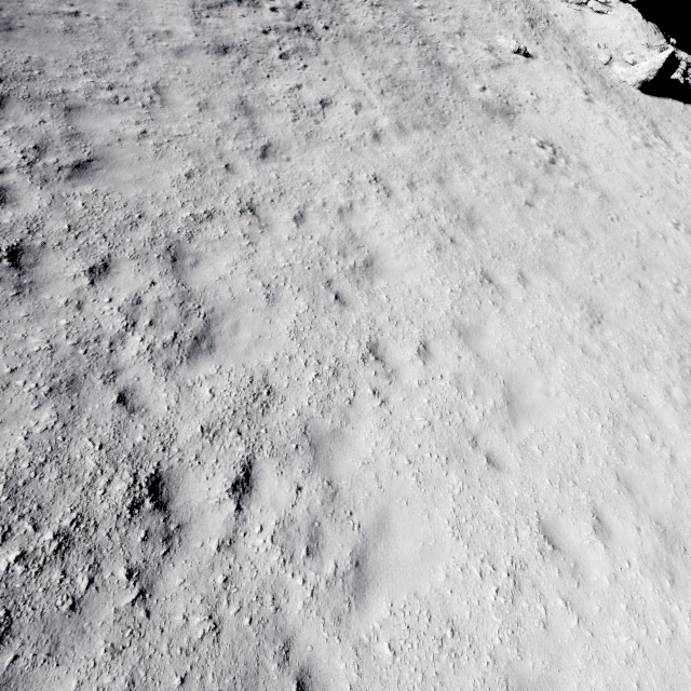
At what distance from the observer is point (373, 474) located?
5434mm

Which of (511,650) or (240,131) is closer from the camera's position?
(511,650)

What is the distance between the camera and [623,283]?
10086 mm

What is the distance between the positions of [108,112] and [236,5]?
8852 millimetres

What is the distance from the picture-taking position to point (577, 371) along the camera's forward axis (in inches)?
305

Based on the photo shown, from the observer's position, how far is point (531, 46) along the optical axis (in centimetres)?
2264

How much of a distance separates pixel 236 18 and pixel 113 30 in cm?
495

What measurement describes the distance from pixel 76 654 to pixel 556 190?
16109mm

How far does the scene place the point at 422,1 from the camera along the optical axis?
2053 cm

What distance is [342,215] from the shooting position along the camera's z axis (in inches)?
338

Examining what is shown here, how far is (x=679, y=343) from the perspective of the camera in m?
9.08

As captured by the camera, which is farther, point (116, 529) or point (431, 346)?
point (431, 346)

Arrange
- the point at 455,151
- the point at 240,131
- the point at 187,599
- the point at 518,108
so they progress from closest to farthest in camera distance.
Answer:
the point at 187,599, the point at 240,131, the point at 455,151, the point at 518,108

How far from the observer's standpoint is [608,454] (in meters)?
6.75

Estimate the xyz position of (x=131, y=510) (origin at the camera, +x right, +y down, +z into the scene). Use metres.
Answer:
(-2.57, 1.98, 4.15)

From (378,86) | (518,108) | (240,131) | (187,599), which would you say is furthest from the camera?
(518,108)

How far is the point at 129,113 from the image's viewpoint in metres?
7.57

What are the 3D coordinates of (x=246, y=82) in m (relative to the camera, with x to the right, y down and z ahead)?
(-2.89, -7.69, 10.10)

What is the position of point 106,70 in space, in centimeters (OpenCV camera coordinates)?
(-551, -633, 796)

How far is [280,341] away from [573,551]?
5922 millimetres

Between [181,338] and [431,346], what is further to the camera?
[431,346]

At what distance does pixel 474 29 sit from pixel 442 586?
94.4 feet

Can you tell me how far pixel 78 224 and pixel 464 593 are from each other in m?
8.37
